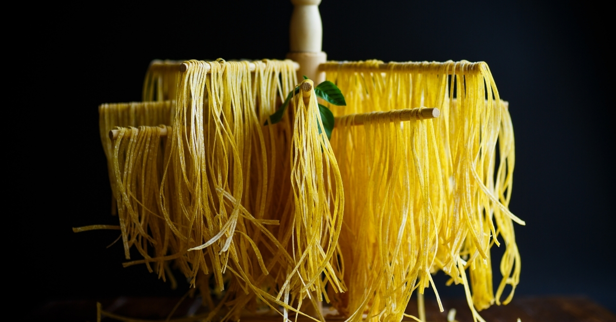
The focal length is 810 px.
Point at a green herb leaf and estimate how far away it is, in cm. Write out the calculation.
Location: (282, 108)
Endpoints: (268, 124), (298, 87)
Apparent size = sqrt((298 - 268)**2 + (124 - 87)**2) = 48 px
Physical size ~ 4.8 cm
Depth = focal length * physical size / apparent size = 810 * 4.8 / 48 = 81.0 cm
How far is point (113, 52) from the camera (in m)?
1.073
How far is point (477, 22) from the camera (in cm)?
106.0
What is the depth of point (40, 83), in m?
1.073
